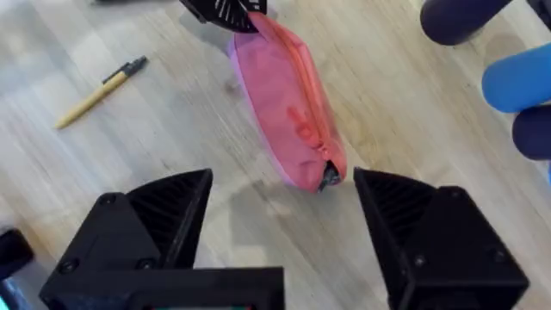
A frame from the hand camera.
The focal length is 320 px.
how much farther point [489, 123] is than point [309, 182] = 6.4 centimeters
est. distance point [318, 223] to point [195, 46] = 28.6 centimeters
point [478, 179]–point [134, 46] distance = 49.0 centimeters
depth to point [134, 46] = 41.8 centimeters
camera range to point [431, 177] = 41.7 centimeters
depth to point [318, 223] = 41.0 centimeters
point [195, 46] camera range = 42.0 centimeters
